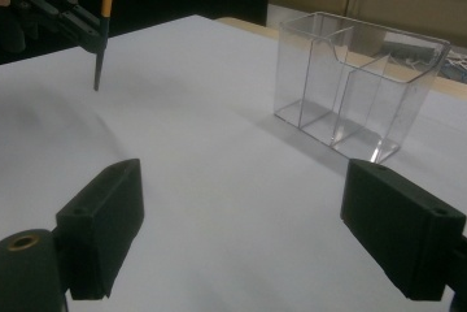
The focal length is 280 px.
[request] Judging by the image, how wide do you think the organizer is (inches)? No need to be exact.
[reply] 5 inches.
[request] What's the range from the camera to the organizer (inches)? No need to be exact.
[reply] 10 inches.
